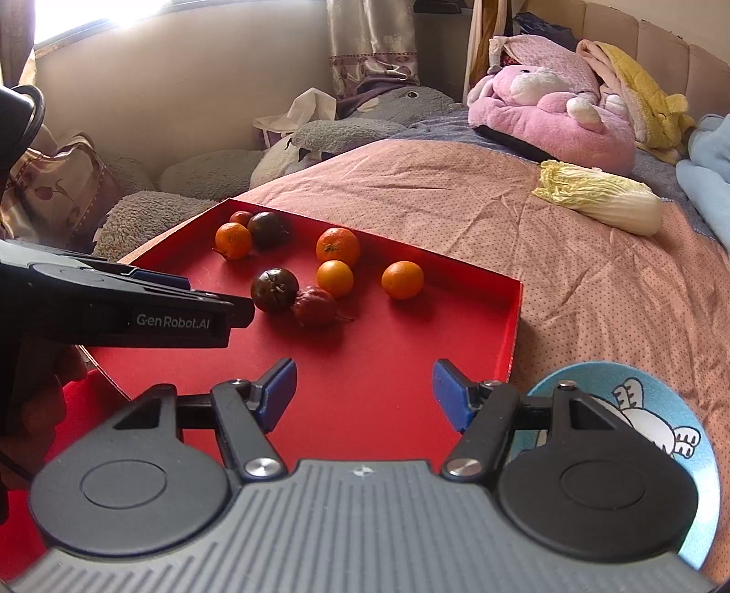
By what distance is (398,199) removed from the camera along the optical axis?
0.43m

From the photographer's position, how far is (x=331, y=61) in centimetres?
135.8

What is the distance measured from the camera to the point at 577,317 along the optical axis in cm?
28.0

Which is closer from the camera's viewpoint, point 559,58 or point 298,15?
point 559,58

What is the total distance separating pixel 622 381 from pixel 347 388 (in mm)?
222

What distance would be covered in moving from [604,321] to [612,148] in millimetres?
375

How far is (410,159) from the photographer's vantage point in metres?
0.51

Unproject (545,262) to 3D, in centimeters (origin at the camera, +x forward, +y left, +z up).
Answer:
(34.2, -20.1, 2.6)

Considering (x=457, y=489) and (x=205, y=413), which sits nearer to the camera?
(x=457, y=489)

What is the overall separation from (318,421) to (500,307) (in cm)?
18.2

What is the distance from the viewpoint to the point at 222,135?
3.856 ft

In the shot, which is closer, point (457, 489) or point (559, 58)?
point (457, 489)

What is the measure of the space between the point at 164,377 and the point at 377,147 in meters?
0.54

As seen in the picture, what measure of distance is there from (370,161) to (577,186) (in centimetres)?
31.9

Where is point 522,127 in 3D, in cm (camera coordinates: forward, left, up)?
(53.4, -29.2, 29.2)

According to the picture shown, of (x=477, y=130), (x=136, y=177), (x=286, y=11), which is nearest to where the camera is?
(x=477, y=130)

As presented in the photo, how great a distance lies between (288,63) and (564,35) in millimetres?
1273

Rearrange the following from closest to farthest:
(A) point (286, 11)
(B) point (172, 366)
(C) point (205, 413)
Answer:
(C) point (205, 413) < (B) point (172, 366) < (A) point (286, 11)

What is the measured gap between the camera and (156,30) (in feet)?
2.48

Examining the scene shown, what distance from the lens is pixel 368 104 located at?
4.131 feet

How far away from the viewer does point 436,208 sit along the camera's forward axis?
42.2cm

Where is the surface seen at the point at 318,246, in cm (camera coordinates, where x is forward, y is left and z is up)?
(31.1, 4.2, 3.6)

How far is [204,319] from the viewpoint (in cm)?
12.6
